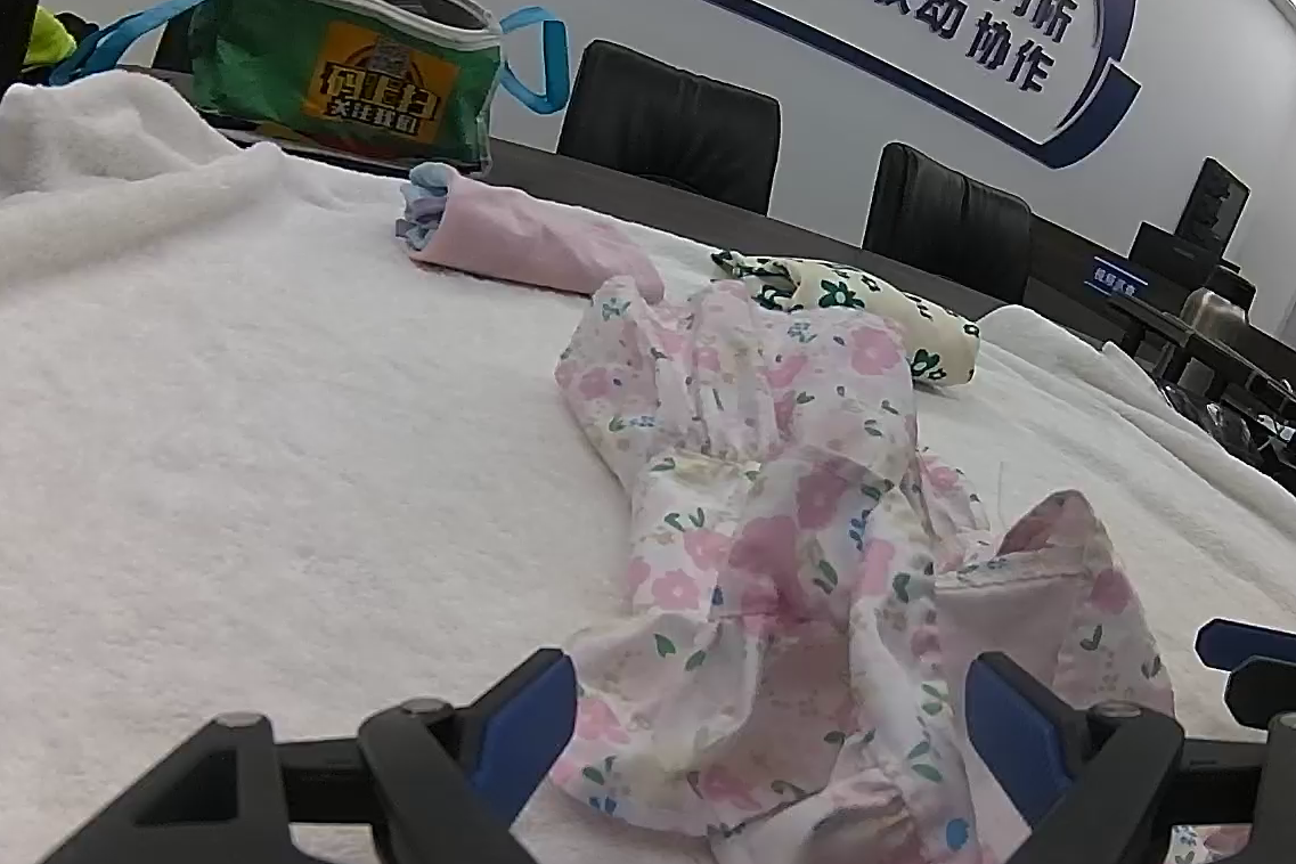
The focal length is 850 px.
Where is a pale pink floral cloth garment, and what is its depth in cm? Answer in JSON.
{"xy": [815, 579], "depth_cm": 18.1}
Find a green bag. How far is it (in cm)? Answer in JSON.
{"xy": [372, 65], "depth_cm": 58.2}
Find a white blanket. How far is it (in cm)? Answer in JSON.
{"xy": [188, 456], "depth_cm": 20.7}
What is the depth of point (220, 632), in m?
0.161
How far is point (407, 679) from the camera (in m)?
0.177
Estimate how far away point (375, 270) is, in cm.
39.8
